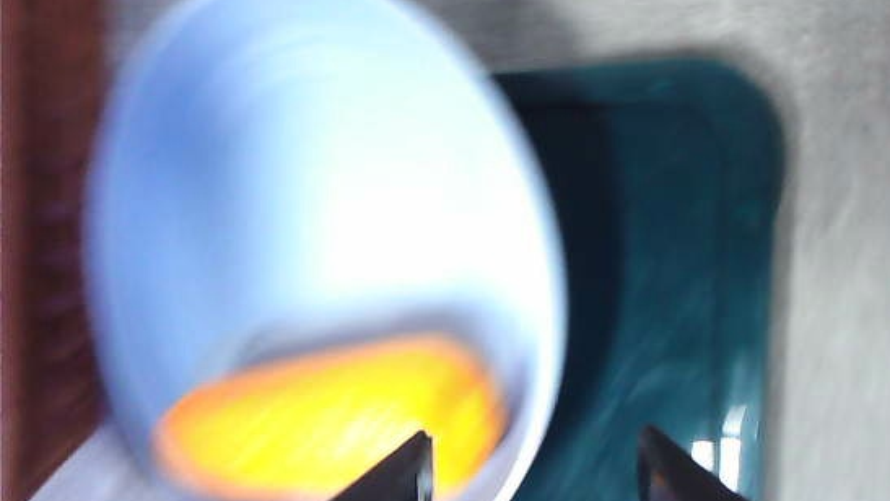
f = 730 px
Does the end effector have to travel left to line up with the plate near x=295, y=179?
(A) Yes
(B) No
A
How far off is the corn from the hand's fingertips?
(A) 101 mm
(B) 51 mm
A
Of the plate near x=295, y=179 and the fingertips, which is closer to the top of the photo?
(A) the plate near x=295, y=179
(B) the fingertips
A
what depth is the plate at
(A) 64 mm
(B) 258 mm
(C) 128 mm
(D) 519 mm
B
